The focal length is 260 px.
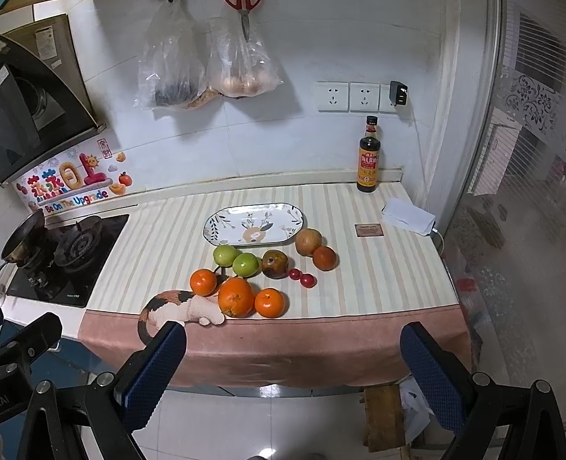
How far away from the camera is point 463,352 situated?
0.448m

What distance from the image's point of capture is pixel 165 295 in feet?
1.930

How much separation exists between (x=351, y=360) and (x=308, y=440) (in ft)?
2.513

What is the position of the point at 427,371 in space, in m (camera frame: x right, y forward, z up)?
(0.055, 0.076, -0.053)

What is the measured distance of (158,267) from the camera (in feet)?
2.159

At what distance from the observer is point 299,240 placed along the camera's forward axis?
2.016 feet

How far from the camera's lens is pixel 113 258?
70.2cm

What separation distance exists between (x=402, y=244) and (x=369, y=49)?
541mm

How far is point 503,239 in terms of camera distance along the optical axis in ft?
1.524

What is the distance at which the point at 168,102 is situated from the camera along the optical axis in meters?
0.550

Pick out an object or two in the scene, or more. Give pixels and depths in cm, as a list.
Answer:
- empty oval patterned plate (254,225): 72.6 cm
- dark bruised pear (275,263): 56.5 cm

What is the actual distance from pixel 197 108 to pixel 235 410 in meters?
1.245

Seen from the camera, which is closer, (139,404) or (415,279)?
(139,404)

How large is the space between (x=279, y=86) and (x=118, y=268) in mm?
706

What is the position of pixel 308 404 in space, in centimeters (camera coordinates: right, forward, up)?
(11.4, 99.1, -79.8)

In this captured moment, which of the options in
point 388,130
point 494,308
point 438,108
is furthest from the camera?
point 388,130

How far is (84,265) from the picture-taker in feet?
2.242

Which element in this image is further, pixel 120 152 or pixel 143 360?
pixel 120 152
